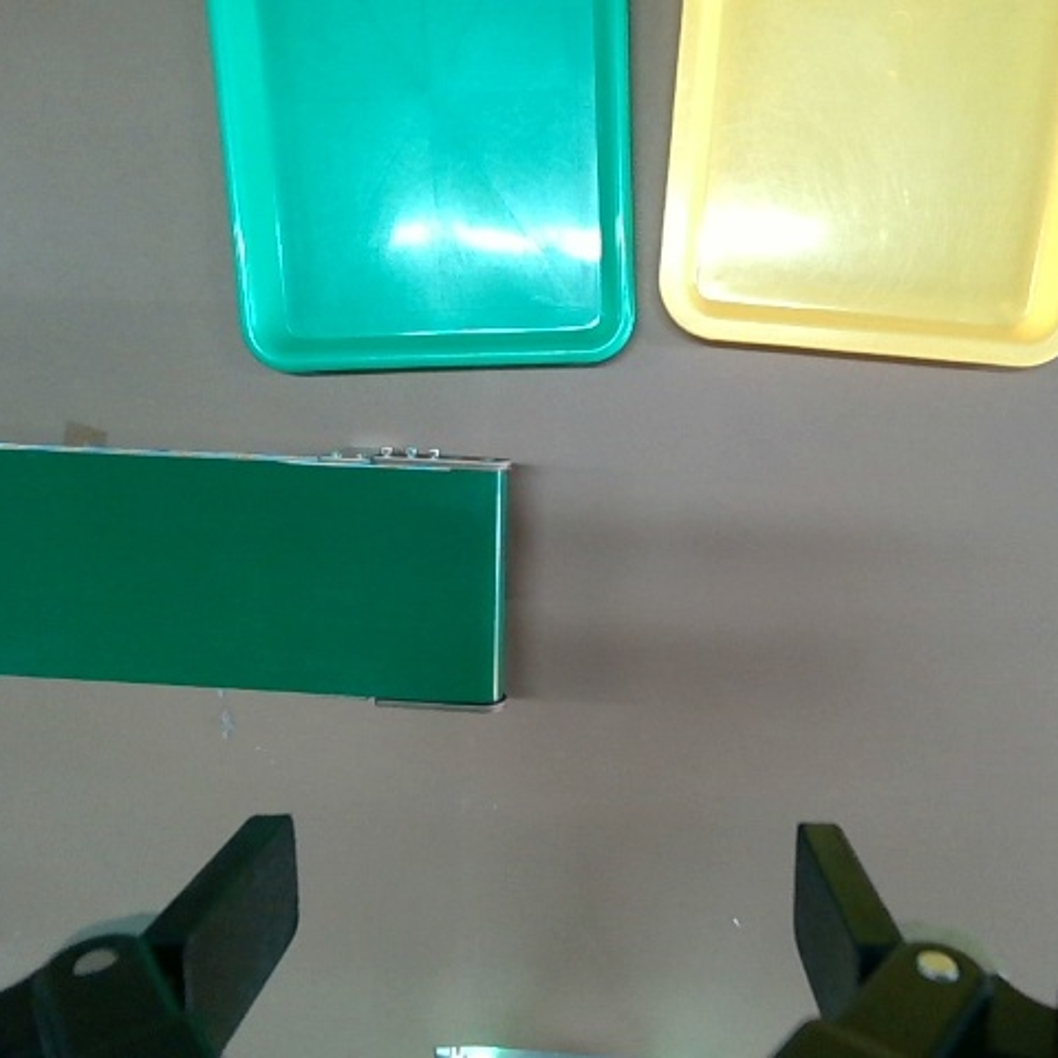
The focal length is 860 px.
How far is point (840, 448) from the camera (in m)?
0.57
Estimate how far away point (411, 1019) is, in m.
0.68
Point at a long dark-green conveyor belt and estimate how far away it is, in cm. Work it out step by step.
Pixel: (199, 567)
Opposite edges: (200, 687), (206, 455)
Apparent size = sqrt((206 - 200)^2 + (687 - 455)^2) = 232 px
Real size ≈ 15.0 cm
Depth = focal length * real size / apparent size = 860 * 15.0 / 232 = 55.6 cm
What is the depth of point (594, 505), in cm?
58.6
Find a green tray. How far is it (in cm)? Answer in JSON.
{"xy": [433, 179], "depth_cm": 54.6}
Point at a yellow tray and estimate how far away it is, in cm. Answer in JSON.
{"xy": [891, 179], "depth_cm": 53.4}
